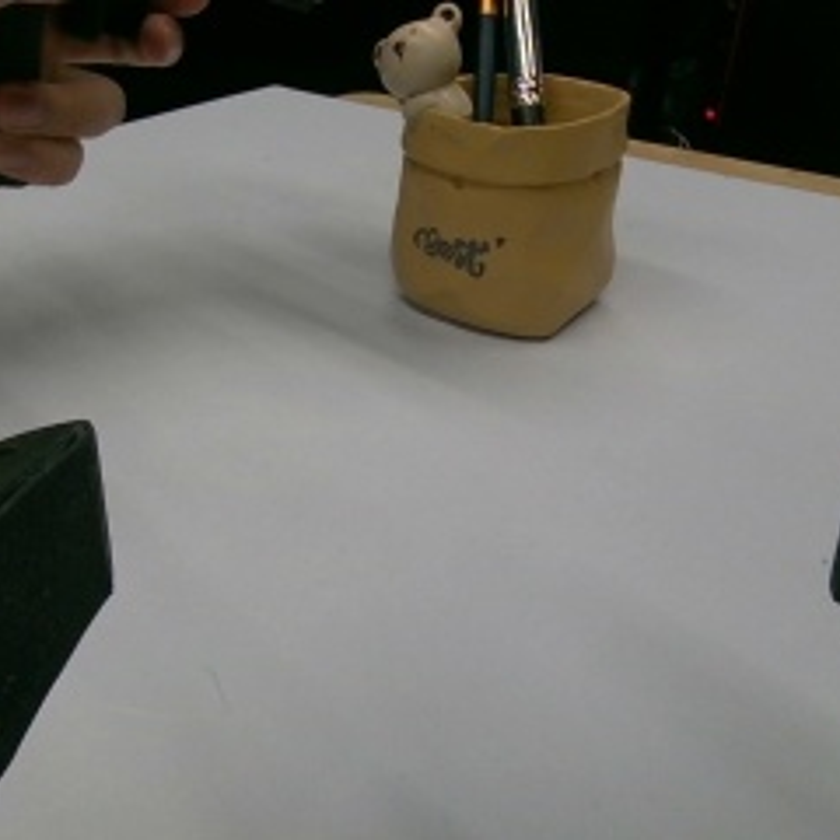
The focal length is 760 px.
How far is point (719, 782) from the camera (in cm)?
14.1
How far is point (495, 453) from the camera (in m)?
0.23
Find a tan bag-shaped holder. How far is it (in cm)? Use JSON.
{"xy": [509, 190], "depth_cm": 24.7}
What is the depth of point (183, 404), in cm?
25.5
